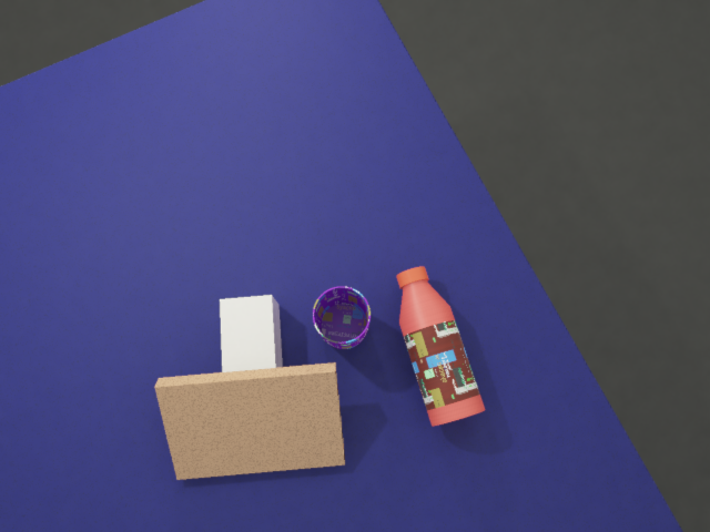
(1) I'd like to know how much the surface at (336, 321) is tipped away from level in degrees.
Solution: 0 degrees
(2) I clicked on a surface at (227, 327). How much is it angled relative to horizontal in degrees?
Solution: 0 degrees
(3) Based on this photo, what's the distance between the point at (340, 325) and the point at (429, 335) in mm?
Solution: 99 mm
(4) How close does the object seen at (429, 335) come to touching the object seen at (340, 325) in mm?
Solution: 30 mm
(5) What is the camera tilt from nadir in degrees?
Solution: 14 degrees
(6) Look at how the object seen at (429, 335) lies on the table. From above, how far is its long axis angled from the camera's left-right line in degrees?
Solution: 73 degrees
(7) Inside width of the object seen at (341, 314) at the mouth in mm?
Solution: 50 mm
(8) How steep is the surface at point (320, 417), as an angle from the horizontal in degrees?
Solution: 36 degrees
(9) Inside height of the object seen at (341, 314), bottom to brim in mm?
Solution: 70 mm
